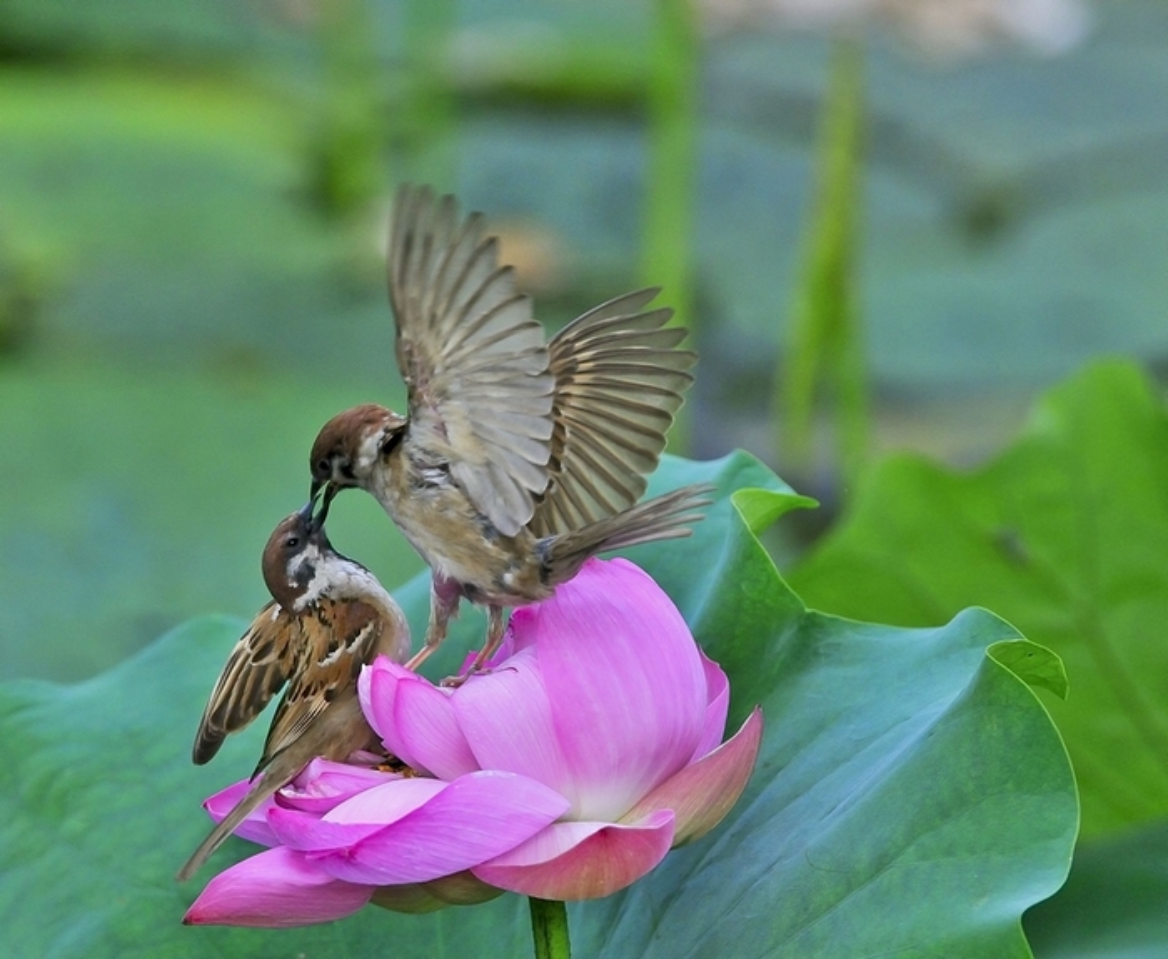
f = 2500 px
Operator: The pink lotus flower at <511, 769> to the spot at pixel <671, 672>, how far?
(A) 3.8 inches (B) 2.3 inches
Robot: B
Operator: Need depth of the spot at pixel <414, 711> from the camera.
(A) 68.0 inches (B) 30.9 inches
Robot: B
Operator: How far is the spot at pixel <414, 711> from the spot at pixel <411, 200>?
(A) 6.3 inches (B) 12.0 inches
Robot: A
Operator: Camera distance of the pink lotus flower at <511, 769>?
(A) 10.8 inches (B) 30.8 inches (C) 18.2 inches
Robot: B
